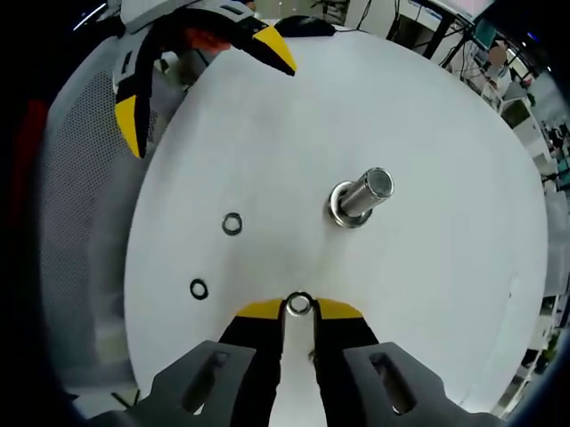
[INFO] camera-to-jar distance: Can't see any jar.
[INFO] small washer pixel: x=298, y=305
[INFO] estimated 3D distance, the spot at pixel x=218, y=146 to the spot at pixel x=206, y=195: 51mm.
[INFO] large bolt position in the image: x=361, y=198
[INFO] camera depth of the spot at pixel x=206, y=243: 150mm.
